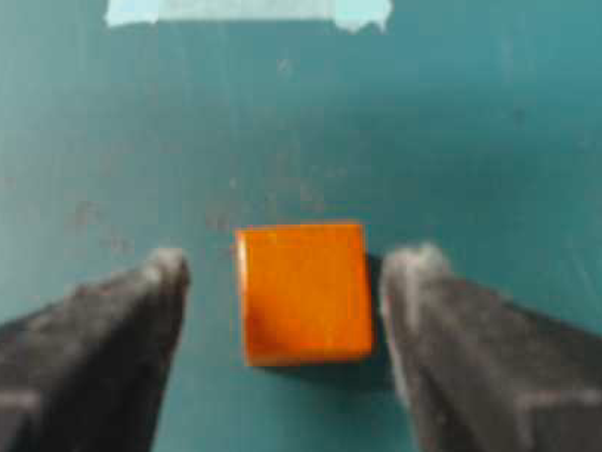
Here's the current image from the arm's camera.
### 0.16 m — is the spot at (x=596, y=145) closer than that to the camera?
no

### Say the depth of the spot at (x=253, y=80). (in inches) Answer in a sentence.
The spot at (x=253, y=80) lies at roughly 8.7 in from the camera.

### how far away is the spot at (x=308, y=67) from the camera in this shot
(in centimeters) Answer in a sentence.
From the viewpoint of this photo, the spot at (x=308, y=67) is 22.1 cm away.

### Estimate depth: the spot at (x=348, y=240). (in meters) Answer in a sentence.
The z-distance from the camera to the spot at (x=348, y=240) is 0.183 m.

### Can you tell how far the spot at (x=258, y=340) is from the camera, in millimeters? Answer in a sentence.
From the viewpoint of this photo, the spot at (x=258, y=340) is 179 mm away.

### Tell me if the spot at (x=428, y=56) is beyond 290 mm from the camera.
no

